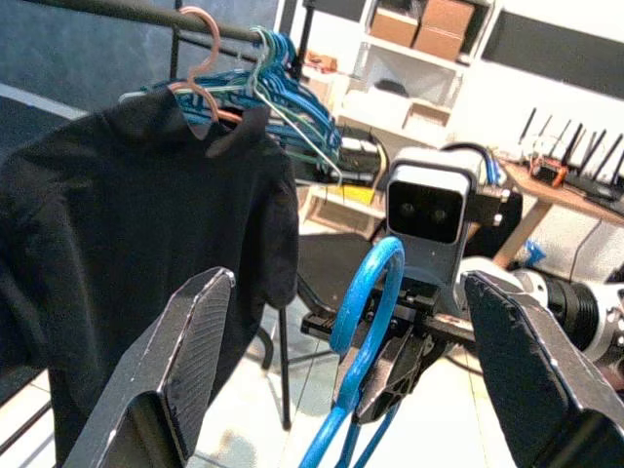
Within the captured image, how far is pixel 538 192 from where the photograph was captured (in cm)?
111.9

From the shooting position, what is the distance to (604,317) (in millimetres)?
299

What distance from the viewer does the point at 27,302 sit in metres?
0.391

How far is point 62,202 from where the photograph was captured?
0.387 metres

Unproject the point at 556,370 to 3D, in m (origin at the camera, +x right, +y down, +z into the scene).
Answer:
(0.043, 0.025, 0.070)

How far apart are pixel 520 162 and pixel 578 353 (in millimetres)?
1499

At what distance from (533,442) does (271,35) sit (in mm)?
612

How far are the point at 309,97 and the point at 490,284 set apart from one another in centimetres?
68.1

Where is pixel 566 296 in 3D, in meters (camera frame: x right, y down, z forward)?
(0.198, 0.050, 0.310)

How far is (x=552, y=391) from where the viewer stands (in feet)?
0.229

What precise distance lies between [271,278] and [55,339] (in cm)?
31.4

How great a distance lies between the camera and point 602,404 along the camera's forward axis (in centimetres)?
6.5

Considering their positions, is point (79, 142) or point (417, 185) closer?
point (417, 185)

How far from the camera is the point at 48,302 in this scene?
40.1 centimetres

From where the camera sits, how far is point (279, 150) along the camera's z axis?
565 millimetres

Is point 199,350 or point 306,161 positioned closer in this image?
point 199,350

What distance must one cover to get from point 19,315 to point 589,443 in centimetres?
47.0

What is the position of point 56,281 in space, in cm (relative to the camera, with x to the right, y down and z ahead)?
(-26.5, 4.9, 40.0)

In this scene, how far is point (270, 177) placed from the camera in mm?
579

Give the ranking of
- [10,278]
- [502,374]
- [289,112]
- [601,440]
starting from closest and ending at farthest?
1. [601,440]
2. [502,374]
3. [10,278]
4. [289,112]

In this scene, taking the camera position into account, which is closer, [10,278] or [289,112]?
[10,278]

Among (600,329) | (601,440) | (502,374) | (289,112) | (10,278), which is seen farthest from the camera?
(289,112)

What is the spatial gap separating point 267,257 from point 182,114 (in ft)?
0.901
